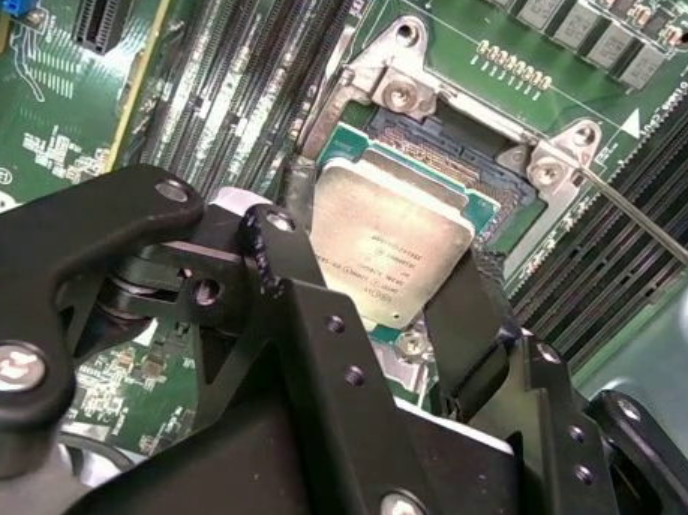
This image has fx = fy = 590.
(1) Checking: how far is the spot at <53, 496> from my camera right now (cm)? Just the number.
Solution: 6.2
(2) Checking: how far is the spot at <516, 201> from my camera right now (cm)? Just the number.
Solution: 16.8
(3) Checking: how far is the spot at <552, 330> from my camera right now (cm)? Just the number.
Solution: 19.7
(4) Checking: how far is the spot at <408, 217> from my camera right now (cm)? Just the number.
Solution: 14.7
